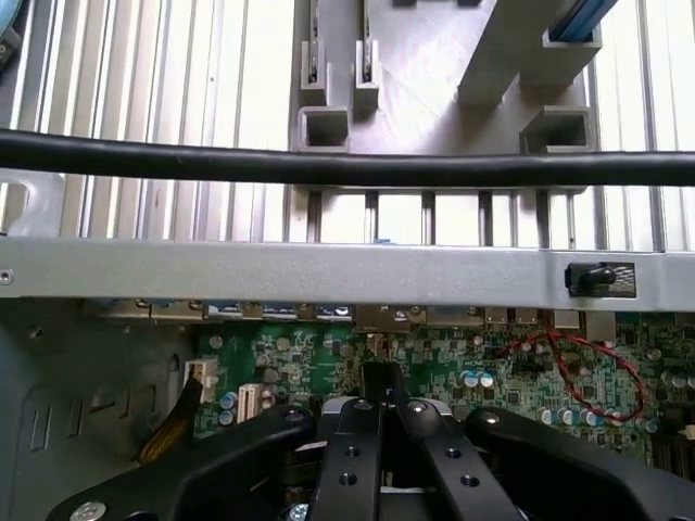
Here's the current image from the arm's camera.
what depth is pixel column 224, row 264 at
About 11.5cm from the camera.

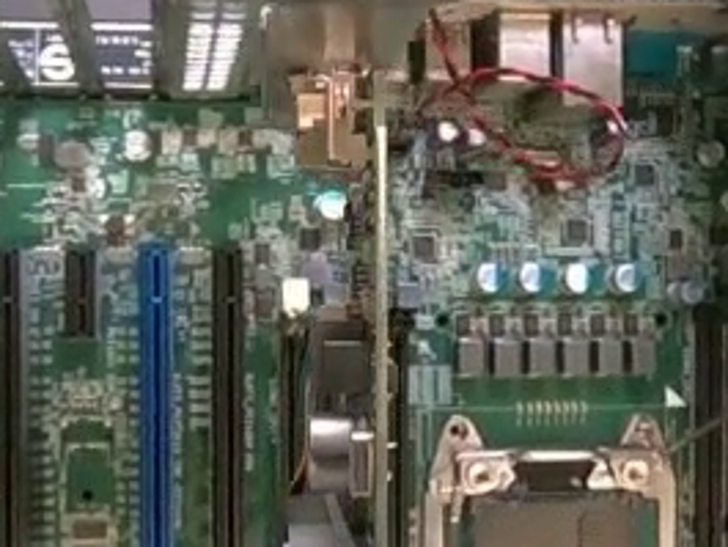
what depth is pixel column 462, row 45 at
About 30.8cm from the camera.

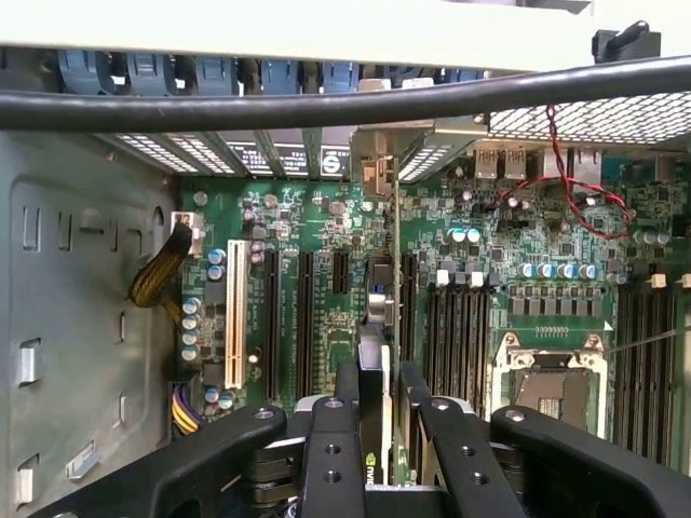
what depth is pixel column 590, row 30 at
About 11.2cm from the camera.

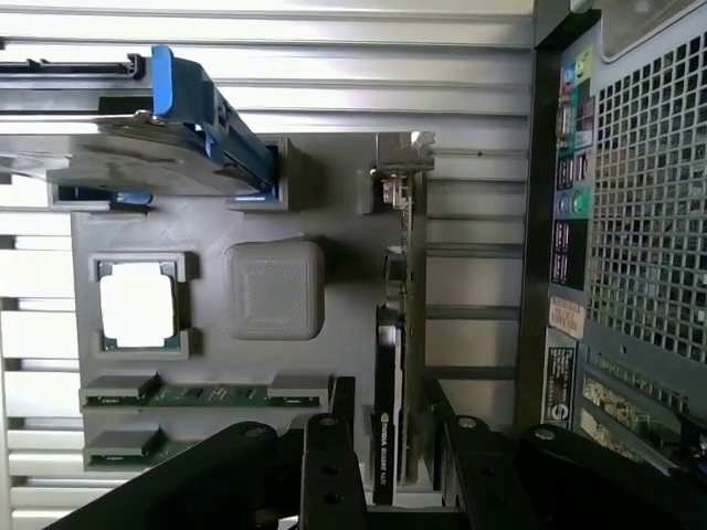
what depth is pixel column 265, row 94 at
About 26.5cm from the camera.

